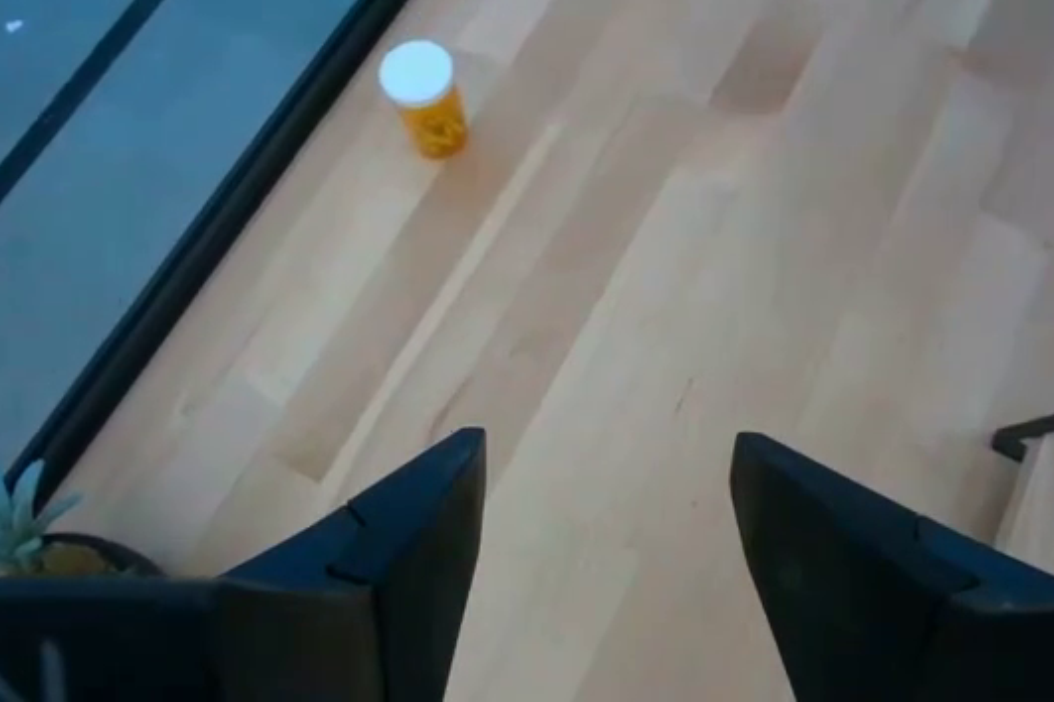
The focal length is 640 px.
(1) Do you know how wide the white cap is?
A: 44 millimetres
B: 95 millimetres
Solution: A
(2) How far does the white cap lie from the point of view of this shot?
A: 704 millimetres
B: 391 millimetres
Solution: B
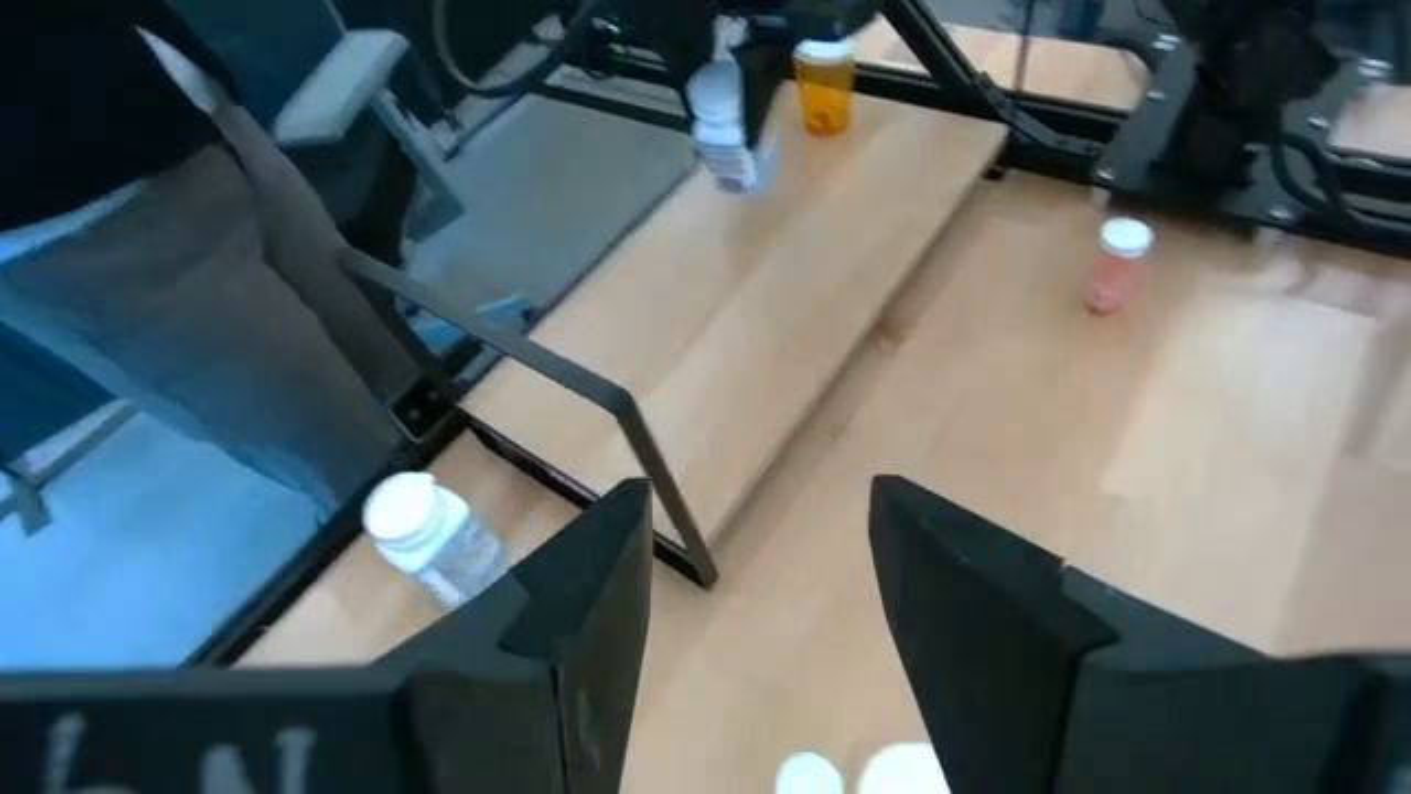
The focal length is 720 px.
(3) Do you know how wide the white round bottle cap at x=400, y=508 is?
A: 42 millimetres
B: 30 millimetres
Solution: A
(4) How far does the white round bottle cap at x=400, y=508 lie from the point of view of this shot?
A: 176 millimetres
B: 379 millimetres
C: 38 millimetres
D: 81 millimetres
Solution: B
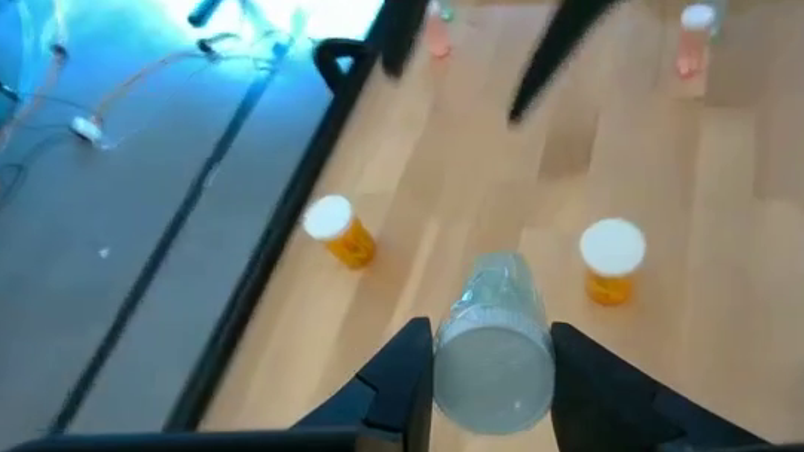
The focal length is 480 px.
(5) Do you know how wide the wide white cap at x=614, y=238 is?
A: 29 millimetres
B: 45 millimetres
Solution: B
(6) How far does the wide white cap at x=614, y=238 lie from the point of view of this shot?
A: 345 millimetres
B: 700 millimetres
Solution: A
